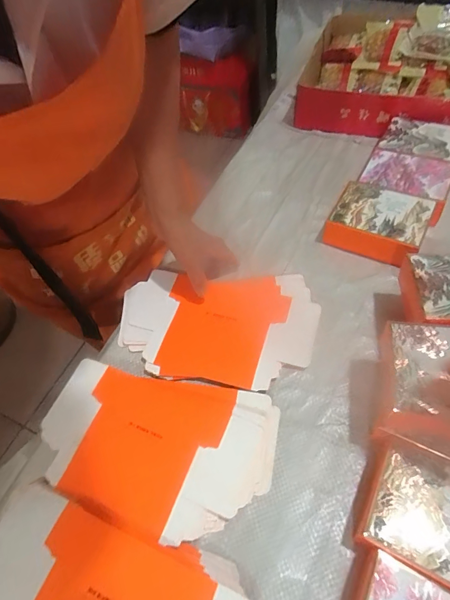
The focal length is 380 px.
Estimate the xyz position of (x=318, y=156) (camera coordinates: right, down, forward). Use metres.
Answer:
(0.183, -0.282, 0.738)

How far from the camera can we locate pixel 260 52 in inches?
66.69

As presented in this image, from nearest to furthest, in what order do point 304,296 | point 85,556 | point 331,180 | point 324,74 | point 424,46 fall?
point 85,556, point 304,296, point 331,180, point 424,46, point 324,74

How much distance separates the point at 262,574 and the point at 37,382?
1104 mm

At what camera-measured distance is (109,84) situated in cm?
24.5

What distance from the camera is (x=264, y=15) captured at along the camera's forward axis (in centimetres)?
153.6

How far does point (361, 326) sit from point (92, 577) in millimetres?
401

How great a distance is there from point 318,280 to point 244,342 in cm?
14.7

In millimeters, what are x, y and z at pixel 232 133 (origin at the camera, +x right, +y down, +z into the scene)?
(40, -860, 1946)

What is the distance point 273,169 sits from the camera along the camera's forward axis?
0.709 m

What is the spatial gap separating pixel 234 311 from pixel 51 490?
0.964ft

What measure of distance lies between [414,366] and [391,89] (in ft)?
2.282

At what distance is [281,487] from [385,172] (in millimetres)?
488

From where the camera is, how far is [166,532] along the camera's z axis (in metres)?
0.372

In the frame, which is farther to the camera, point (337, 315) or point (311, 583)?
point (337, 315)

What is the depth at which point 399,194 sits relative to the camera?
22.13 inches

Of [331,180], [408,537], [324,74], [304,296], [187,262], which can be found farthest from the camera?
[324,74]

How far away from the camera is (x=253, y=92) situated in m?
1.771

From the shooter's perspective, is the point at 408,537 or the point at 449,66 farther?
the point at 449,66

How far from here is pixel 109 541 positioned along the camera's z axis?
14.36 inches

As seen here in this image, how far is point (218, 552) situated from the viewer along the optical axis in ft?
1.220

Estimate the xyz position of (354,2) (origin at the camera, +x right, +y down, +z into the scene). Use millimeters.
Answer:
(457, -1046, 1327)

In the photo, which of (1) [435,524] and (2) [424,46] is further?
(2) [424,46]
